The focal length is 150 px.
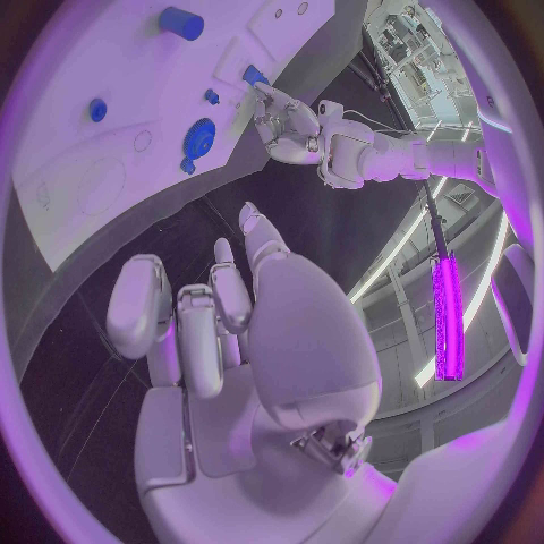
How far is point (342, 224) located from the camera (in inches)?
34.85

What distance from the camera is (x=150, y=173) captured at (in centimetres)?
16.2

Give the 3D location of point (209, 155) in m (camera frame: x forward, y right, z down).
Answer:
(0.265, -0.116, -0.189)

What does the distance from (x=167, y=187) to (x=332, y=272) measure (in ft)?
3.666

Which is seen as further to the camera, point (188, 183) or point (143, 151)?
point (188, 183)

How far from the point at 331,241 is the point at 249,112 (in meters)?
0.862

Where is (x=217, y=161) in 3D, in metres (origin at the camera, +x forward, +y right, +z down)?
(0.312, -0.115, -0.206)

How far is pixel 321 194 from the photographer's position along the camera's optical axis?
0.815m

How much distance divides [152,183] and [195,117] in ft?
0.326

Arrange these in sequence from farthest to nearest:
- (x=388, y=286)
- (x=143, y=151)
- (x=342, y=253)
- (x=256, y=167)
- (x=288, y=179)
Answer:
(x=388, y=286)
(x=342, y=253)
(x=288, y=179)
(x=256, y=167)
(x=143, y=151)

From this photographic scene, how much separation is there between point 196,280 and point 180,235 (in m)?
0.239

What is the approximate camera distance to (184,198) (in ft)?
0.998

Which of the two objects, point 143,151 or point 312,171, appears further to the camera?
point 312,171

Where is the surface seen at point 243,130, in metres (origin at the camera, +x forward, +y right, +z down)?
(0.300, -0.055, -0.265)

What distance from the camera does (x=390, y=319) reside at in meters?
2.052

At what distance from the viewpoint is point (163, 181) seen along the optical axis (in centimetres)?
20.0

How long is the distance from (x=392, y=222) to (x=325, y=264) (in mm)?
537

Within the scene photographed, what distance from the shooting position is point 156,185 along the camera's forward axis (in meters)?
0.191

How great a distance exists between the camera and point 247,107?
232 millimetres

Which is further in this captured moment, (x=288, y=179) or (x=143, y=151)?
(x=288, y=179)

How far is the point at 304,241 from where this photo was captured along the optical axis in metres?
1.008

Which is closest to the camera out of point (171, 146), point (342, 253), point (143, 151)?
point (143, 151)

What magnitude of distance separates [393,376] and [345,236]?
206.1 cm
